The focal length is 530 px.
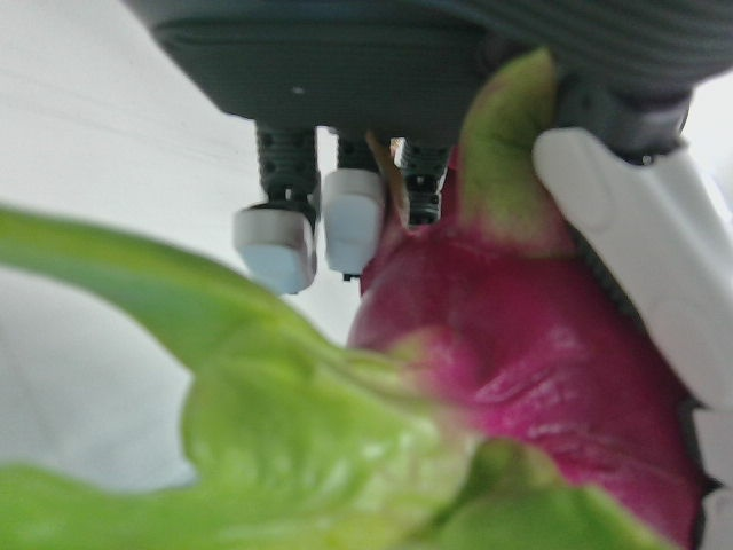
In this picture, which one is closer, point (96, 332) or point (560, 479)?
point (560, 479)

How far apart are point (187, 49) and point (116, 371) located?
0.27 metres

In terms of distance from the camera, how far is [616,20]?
62 mm

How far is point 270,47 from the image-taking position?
0.298ft

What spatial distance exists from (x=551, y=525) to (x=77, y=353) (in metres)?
0.29

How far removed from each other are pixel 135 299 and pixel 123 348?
0.27 meters

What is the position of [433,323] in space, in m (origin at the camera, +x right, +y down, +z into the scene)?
(0.013, 0.010, 0.102)

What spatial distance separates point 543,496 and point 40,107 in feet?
1.38

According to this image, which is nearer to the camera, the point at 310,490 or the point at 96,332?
the point at 310,490

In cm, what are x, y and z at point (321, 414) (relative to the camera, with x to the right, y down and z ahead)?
(-0.7, 2.2, 8.1)

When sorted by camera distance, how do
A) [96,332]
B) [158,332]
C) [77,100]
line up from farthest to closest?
[77,100], [96,332], [158,332]

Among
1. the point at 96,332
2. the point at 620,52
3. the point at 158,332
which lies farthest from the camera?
the point at 96,332

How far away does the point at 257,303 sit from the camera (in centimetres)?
9.0

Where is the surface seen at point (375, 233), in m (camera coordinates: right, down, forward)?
(0.002, -0.010, 0.139)

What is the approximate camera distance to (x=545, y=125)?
0.09 metres

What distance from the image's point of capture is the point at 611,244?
0.264 ft

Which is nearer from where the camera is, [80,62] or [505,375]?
[505,375]

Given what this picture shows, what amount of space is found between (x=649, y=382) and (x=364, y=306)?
0.06 m

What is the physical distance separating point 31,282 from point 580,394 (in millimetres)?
300

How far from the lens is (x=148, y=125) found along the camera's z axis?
0.49 m

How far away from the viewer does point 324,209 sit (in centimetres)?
14.1

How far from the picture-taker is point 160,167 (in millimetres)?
472

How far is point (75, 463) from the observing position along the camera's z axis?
0.859 ft
